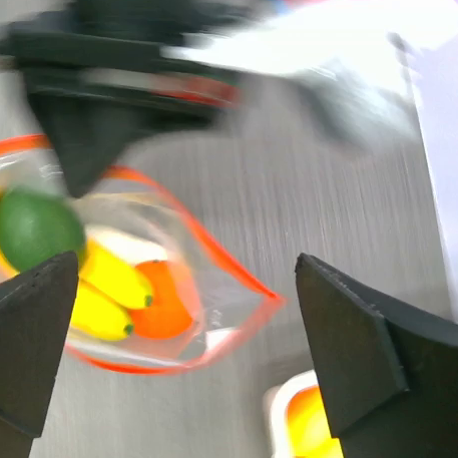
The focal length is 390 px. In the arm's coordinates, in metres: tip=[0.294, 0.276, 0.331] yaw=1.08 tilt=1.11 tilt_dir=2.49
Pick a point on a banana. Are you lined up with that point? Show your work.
Banana: pixel (105, 272)
Spot straight below the gripper: (120, 284)
Gap right in the picture ~ -0.012 m
Gap up in the picture ~ 0.010 m
Picture right, in the arm's axes = (cos(yaw), sin(yaw)) = (cos(1.08), sin(1.08)) = (0.471, 0.882)
Picture up, in the arm's axes = (-sin(yaw), cos(yaw)) = (-0.882, 0.471)
Move = gap right * picture right + gap up * picture up = -0.012 * (0.471, 0.882) + 0.010 * (-0.882, 0.471) = (-0.014, -0.006) m
New position = tip + move = (0.294, 0.276) + (-0.014, -0.006) = (0.280, 0.270) m
Distance to move = sqrt((-0.014)**2 + (-0.006)**2) = 0.015 m
Lined up (within 0.02 m)? 0.015 < 0.02, so yes
